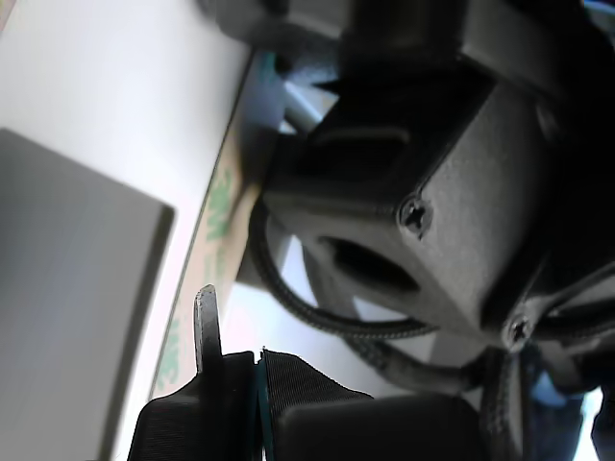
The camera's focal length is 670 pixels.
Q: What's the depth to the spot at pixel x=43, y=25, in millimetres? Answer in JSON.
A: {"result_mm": 129}
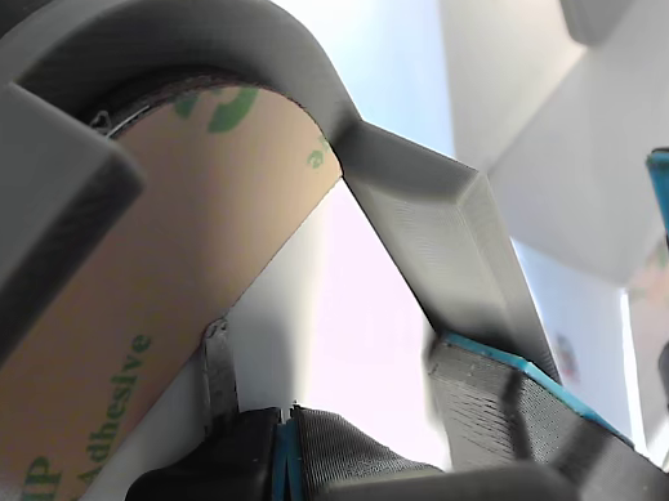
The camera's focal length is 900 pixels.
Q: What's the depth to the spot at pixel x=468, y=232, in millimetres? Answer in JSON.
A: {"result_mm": 116}
